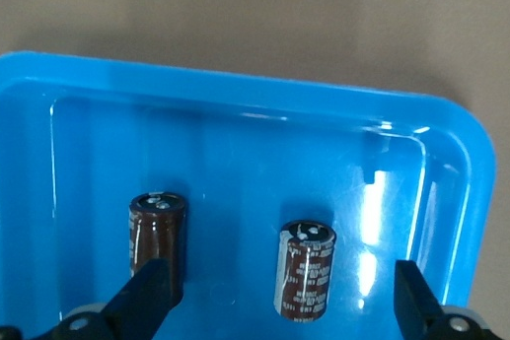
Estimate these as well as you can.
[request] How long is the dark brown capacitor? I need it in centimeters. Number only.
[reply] 5.2
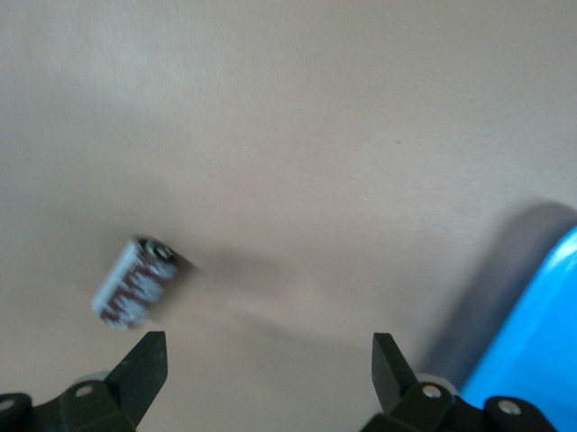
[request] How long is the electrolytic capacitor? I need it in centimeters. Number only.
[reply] 5.4
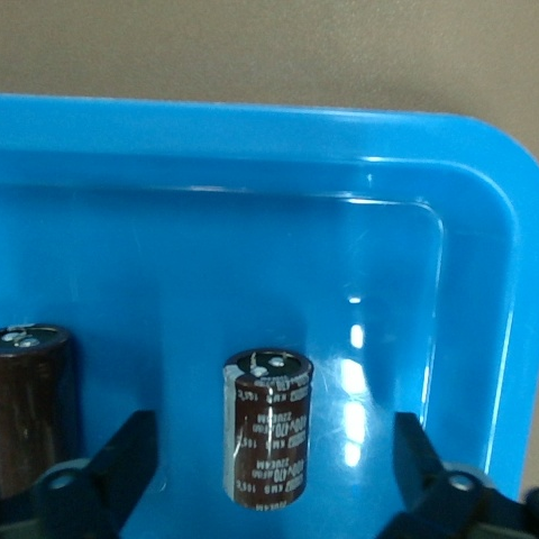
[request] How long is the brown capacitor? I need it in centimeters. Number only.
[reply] 5.3
